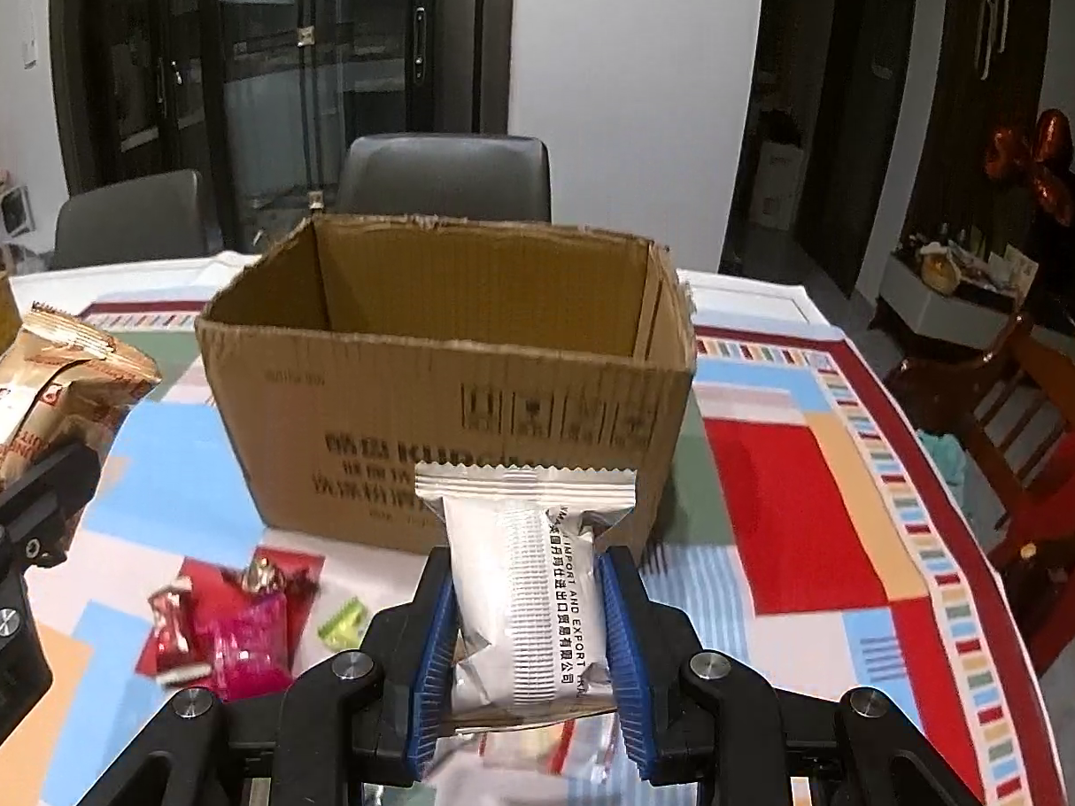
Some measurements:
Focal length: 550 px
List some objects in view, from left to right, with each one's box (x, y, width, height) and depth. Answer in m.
black chair: [52, 169, 161, 100]; 0.727 m
red wrapped candy: [138, 579, 72, 105]; 0.225 m
cardboard box: [196, 215, 498, 337]; 0.219 m
black chair: [336, 134, 215, 87]; 0.862 m

